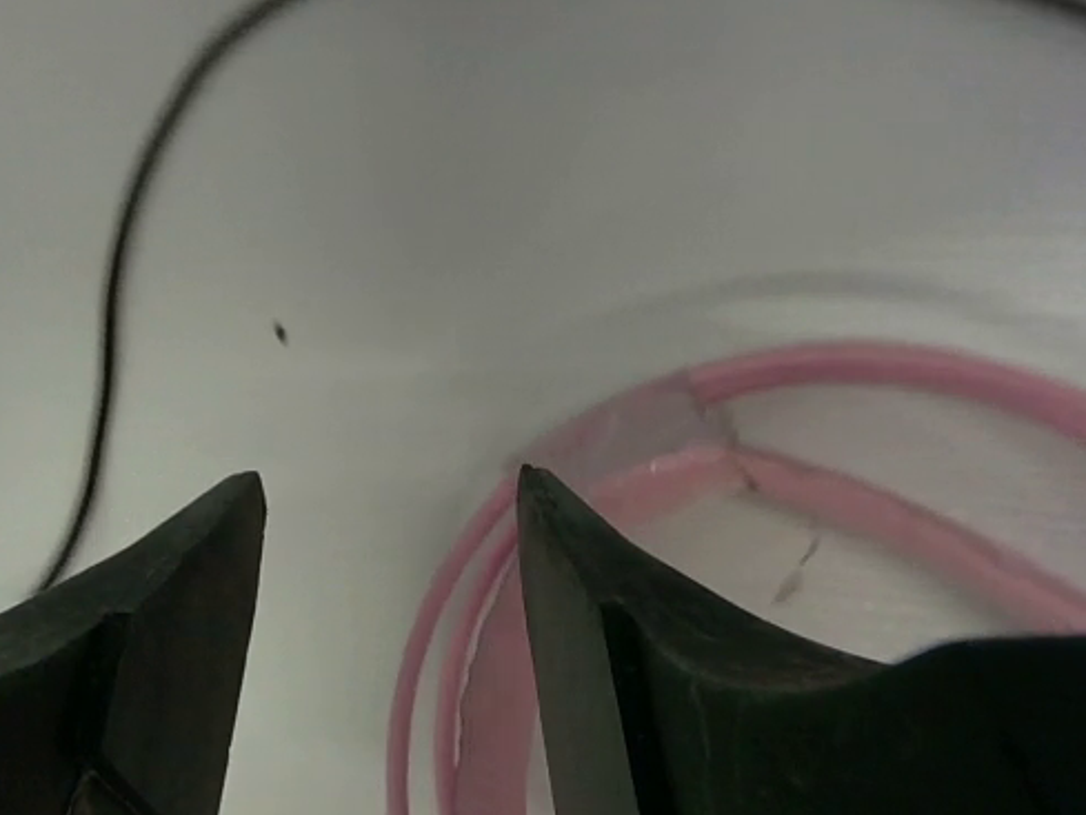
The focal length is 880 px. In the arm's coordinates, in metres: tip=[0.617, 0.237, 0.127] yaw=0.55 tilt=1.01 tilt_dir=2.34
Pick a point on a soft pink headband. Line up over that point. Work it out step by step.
Soft pink headband: at (674, 458)
Spot straight below the gripper: (511, 479)
Error right in the image ≈ 0.041 m
Error up in the image ≈ 0.004 m
Image right, in the arm's axes = (cos(yaw), sin(yaw)) = (cos(0.55), sin(0.55)) = (0.853, 0.523)
Image up, in the arm's axes = (-sin(yaw), cos(yaw)) = (-0.523, 0.853)
Move = error right × image right + error up × image up = 0.041 × (0.853, 0.523) + 0.004 × (-0.523, 0.853) = (0.033, 0.025) m
Target = tip + move = (0.617, 0.237) + (0.033, 0.025) = (0.650, 0.262) m
Length of the move = √(0.033² + 0.025²) = 0.041 m
Lined up before the move (within 0.02 m)? 0.041 ≥ 0.02, so no
